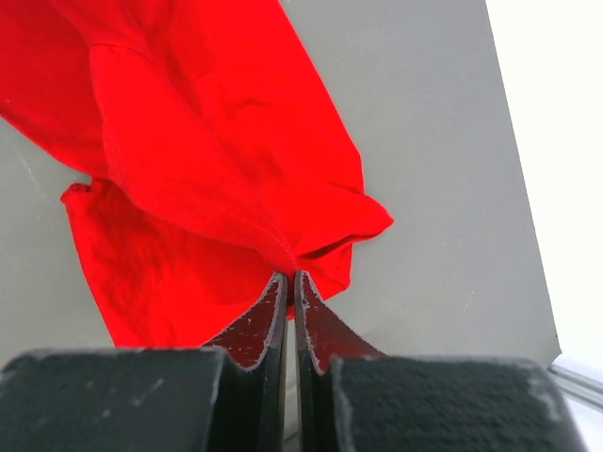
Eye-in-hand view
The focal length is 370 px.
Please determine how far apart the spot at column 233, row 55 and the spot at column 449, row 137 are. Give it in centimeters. 27.2 centimetres
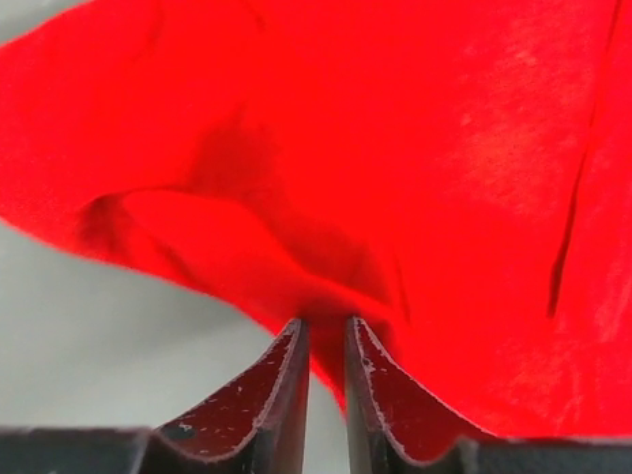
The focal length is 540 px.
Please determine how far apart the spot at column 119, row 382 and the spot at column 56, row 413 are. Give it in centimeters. 2.0 centimetres
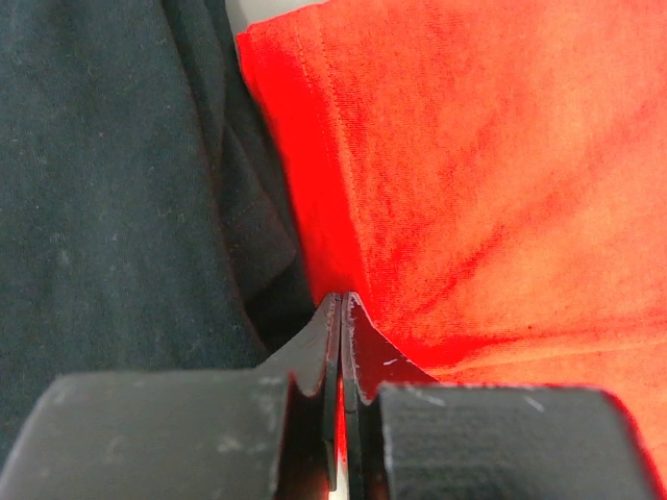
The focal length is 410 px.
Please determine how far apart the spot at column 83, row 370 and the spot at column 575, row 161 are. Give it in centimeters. 15.4 centimetres
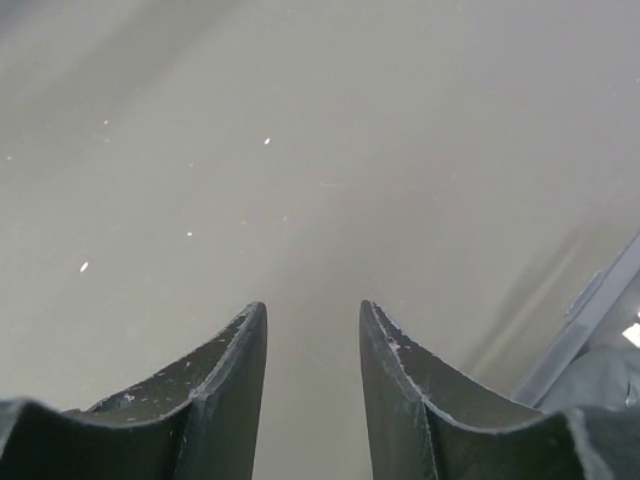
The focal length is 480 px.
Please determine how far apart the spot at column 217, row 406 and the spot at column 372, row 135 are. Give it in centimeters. 36.7 centimetres
